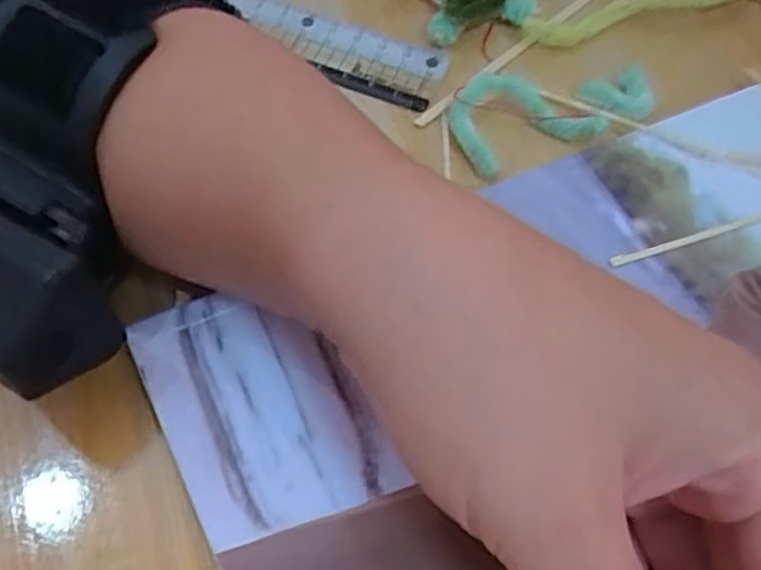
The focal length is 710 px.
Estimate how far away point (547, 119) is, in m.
0.242
